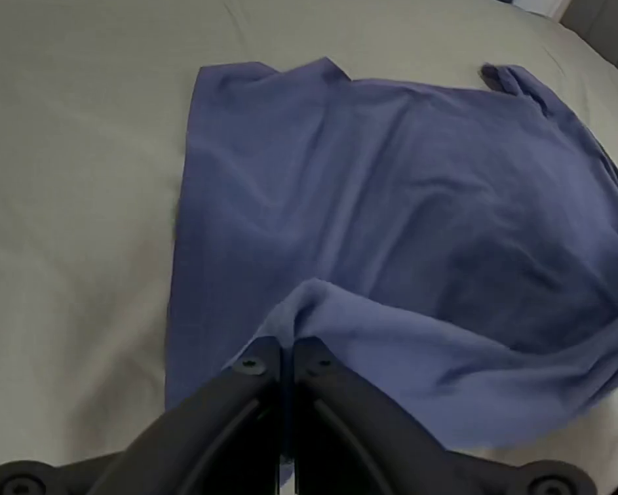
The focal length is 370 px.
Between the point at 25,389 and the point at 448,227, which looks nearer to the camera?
the point at 25,389

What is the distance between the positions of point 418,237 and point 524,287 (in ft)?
0.369

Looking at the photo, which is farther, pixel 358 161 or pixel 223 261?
pixel 358 161

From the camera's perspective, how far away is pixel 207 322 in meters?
0.228

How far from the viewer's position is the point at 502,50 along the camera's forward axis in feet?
2.006

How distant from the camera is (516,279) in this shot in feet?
0.998

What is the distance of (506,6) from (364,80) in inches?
35.60

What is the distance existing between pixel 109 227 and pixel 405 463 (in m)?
0.244

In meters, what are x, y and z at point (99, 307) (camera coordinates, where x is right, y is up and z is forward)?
(-0.132, -0.043, 0.214)

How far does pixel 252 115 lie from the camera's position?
0.327 m

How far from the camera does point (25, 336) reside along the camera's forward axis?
18.9cm

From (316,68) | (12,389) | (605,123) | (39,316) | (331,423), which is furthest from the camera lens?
(605,123)

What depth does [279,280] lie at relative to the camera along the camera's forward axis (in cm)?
25.5

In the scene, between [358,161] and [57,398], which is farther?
[358,161]

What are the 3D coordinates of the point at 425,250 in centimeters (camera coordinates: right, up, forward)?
(9.6, -0.4, 30.0)

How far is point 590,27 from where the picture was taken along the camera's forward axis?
856mm

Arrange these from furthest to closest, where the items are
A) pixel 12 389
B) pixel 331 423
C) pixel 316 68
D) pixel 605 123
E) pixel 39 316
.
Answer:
pixel 605 123 → pixel 316 68 → pixel 39 316 → pixel 12 389 → pixel 331 423

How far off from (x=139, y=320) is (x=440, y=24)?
0.697 metres

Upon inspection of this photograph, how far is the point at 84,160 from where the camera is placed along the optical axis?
25.8cm

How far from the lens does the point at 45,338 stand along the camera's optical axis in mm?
193

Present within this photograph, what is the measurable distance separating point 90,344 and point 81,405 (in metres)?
0.039

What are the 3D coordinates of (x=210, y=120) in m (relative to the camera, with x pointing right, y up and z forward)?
(-0.089, 0.112, 0.311)

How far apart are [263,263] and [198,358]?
79mm
